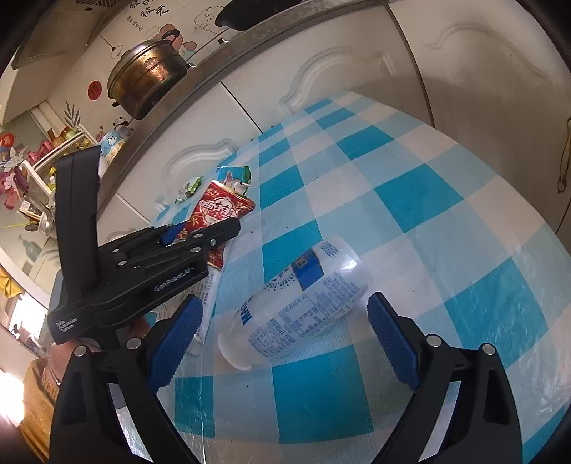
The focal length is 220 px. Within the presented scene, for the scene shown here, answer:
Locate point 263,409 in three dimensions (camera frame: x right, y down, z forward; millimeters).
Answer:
(-15, 111, 109)

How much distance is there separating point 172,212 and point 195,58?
716 mm

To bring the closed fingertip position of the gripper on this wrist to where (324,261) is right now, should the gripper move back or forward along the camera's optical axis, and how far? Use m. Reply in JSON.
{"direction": "back", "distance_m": 0.024}

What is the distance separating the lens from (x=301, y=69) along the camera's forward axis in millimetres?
351

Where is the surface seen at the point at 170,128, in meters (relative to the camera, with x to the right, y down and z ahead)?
(-0.260, -0.240, 0.396)

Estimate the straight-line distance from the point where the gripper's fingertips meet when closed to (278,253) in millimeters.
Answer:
65

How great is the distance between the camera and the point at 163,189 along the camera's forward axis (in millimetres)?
497

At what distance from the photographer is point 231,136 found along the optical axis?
0.437 meters

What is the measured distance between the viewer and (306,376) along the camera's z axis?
0.369 feet

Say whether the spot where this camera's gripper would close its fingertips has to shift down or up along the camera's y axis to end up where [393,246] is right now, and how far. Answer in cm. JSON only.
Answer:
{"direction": "up", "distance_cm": 3.0}

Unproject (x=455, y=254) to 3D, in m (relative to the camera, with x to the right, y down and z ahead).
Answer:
(0.103, 0.011, 0.105)

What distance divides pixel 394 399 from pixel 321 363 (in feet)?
0.162

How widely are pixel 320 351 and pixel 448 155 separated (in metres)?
0.190

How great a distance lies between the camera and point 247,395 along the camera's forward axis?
12.0 cm

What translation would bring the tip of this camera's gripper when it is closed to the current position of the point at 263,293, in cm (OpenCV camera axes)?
(-1.3, -0.6, -1.5)

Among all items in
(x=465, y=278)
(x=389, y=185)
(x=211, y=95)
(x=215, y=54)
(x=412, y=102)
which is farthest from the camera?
(x=412, y=102)

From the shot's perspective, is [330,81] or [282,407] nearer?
[282,407]

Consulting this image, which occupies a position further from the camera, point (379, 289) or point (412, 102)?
point (412, 102)

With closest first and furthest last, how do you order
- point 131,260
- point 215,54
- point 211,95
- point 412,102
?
point 131,260, point 215,54, point 211,95, point 412,102

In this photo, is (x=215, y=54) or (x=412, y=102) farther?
(x=412, y=102)

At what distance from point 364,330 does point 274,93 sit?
44.6 cm

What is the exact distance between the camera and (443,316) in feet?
0.298

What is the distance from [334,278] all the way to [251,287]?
10.0 centimetres

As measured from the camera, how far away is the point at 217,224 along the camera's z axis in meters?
0.180

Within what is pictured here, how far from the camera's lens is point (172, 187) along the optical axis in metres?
0.499

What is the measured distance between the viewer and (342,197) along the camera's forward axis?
0.620 ft

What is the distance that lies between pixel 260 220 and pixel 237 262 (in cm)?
5.3
